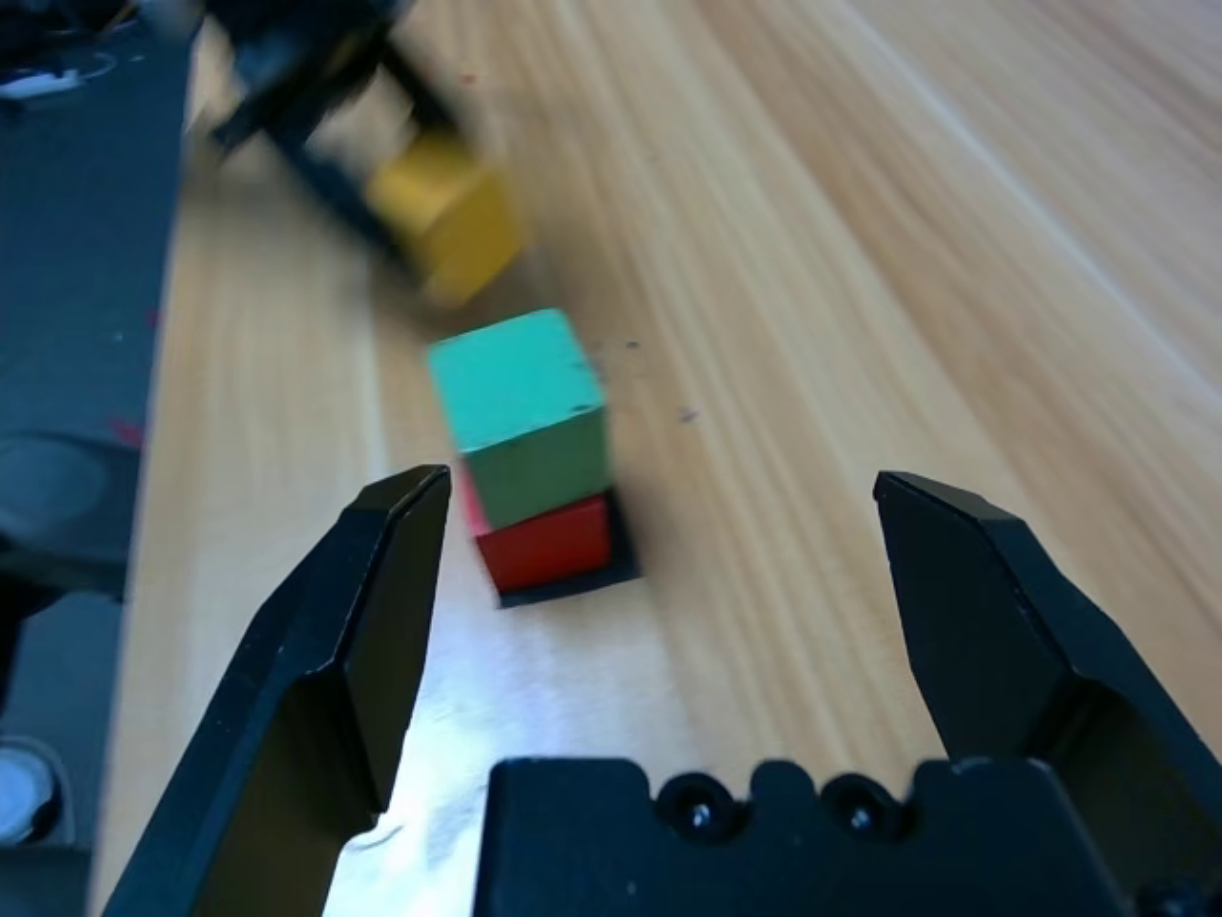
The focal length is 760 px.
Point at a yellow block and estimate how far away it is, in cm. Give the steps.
Location: (443, 201)
Endpoints: (405, 151), (494, 275)
Apparent size = sqrt((494 - 405)^2 + (275 - 151)^2) = 153 px
Real size ≈ 5.8 cm
Distance = focal length * real size / apparent size = 760 * 5.8 / 153 = 28.8 cm
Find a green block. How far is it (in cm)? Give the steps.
Location: (524, 405)
Endpoints: (494, 325), (560, 504)
Apparent size = sqrt((560 - 494)^2 + (504 - 325)^2) = 191 px
Real size ≈ 5.5 cm
Distance = focal length * real size / apparent size = 760 * 5.5 / 191 = 21.9 cm
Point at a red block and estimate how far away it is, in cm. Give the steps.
Location: (562, 543)
Endpoints: (472, 533), (605, 505)
Apparent size = sqrt((605 - 472)^2 + (533 - 505)^2) = 136 px
Real size ≈ 4.0 cm
Distance = focal length * real size / apparent size = 760 * 4.0 / 136 = 22.4 cm
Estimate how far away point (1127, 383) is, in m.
0.278
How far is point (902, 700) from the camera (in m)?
0.220
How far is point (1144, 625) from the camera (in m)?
0.226
